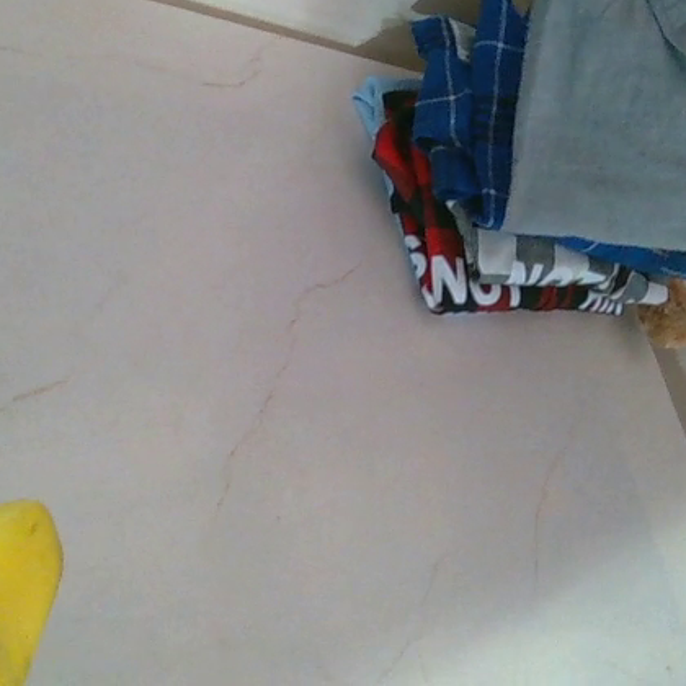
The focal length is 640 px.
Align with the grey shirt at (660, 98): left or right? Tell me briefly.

Right.

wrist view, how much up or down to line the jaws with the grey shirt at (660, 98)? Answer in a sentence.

It's 0.010 m up.

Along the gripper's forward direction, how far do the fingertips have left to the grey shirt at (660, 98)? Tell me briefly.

Approximately 0.334 m.

